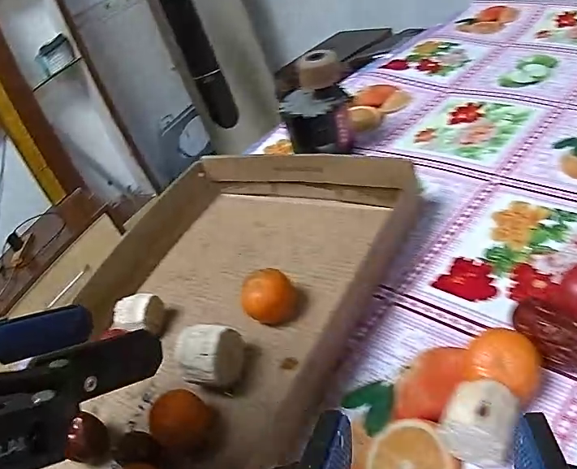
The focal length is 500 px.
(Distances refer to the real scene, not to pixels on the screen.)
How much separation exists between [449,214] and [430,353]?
11.4 cm

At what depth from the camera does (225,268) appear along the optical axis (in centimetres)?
35.9

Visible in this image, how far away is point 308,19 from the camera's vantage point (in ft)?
6.330

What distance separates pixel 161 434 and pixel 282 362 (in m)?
0.080

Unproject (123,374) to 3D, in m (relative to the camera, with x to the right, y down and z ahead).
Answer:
(-0.064, 0.049, 0.176)

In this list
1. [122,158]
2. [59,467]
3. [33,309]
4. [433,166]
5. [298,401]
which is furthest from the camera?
[122,158]

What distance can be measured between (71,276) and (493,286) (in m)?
1.766

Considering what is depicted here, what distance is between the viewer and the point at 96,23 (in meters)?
1.944

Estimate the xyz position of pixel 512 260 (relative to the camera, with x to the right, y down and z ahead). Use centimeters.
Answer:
(12.9, 1.4, 26.9)

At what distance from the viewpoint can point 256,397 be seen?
0.860ft

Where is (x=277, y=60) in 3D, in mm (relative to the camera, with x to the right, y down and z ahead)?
(-86, -800, 2241)

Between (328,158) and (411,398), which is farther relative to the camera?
(328,158)

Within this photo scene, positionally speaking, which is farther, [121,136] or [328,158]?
[121,136]

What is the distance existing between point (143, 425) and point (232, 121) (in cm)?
187.6

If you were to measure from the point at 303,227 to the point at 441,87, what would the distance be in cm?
23.4

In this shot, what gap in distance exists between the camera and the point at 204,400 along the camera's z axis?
10.83 inches

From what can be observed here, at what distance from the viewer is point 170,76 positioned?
2212mm

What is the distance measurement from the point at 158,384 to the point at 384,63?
16.93 inches

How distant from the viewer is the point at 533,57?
1.528 ft

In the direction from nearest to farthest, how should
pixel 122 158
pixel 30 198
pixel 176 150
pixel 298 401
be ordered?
pixel 298 401, pixel 30 198, pixel 122 158, pixel 176 150

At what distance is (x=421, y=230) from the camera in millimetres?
322

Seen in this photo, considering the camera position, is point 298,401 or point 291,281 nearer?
point 298,401

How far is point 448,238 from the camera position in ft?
1.002
